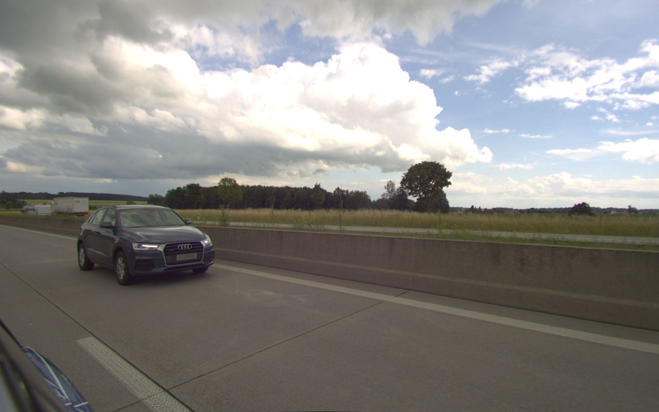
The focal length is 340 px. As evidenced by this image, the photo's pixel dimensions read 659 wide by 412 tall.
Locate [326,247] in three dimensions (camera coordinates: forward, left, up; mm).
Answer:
(7519, -44, -898)

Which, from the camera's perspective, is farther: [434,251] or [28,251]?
[28,251]

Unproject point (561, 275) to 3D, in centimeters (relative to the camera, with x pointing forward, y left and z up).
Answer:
(471, -326, -94)

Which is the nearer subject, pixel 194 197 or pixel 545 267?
pixel 545 267

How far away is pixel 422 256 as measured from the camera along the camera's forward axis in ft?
19.8

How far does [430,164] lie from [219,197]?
135 ft

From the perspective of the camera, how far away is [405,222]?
31.2m

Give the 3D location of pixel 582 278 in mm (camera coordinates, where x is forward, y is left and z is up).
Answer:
(4561, -3436, -959)

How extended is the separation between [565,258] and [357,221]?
2918 centimetres

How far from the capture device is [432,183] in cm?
3741

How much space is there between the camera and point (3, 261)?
1018 cm

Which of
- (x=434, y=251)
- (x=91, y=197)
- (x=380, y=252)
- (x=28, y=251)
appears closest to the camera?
(x=434, y=251)

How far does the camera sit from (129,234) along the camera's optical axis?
9.29 metres

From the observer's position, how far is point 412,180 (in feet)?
124

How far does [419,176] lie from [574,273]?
33.9 m

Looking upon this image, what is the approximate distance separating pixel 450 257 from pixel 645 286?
2.38 meters

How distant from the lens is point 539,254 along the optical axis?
4.89 metres

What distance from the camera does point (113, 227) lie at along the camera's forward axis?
29.6 ft

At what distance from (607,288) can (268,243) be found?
22.0 ft

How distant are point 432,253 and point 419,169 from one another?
3385 centimetres

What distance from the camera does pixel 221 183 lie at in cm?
6388

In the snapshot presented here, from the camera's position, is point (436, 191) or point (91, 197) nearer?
point (436, 191)

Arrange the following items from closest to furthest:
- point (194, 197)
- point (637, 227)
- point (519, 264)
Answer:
1. point (519, 264)
2. point (637, 227)
3. point (194, 197)
